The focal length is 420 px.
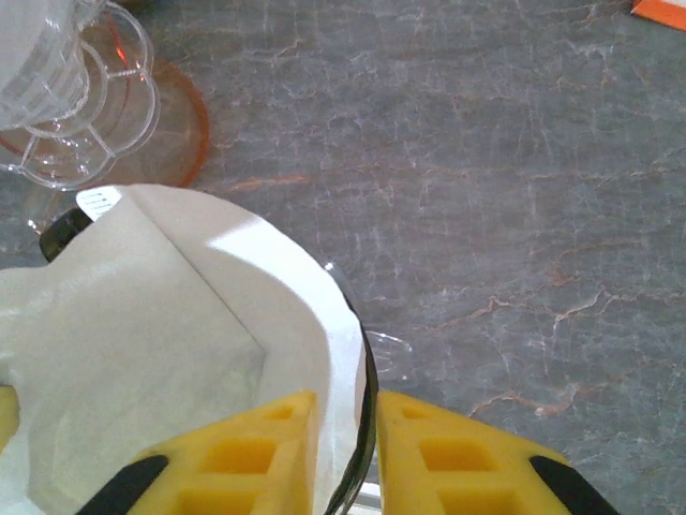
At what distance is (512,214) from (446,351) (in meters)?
0.106

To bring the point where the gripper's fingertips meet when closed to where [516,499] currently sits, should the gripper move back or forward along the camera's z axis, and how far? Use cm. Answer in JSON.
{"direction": "back", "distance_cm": 3.7}

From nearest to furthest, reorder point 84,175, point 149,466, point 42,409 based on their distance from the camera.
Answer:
point 149,466
point 42,409
point 84,175

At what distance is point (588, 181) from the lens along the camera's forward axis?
293 mm

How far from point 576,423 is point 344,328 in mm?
263

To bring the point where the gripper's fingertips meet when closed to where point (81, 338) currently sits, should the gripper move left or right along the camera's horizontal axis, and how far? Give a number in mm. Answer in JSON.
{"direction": "left", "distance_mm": 70}

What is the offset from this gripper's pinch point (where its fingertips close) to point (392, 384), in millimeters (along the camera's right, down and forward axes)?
(31, 54, 194)

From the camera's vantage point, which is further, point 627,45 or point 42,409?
point 627,45

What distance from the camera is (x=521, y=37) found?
0.295 meters

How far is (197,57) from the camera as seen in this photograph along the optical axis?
291mm

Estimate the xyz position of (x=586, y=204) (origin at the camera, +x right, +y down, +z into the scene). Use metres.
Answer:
(0.168, -0.035, 0.292)

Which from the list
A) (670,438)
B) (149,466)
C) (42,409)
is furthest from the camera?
(670,438)

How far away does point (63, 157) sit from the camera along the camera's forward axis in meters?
0.196

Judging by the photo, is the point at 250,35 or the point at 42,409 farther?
the point at 250,35

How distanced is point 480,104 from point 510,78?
0.029 metres

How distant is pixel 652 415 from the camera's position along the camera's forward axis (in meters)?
0.289

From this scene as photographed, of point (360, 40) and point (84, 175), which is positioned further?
point (360, 40)

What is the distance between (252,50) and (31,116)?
6.89 inches

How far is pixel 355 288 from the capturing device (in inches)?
11.36

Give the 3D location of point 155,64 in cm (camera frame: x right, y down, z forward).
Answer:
(-13.4, -13.2, 29.0)

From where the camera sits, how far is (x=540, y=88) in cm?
29.4

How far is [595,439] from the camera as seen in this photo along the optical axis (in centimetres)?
28.8

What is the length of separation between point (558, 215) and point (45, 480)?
30.5cm

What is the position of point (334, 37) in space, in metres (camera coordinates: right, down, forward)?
(-0.009, -0.152, 0.293)

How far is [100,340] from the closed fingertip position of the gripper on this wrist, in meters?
0.069

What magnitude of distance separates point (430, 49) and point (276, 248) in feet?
0.814

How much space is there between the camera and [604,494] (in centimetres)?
28.7
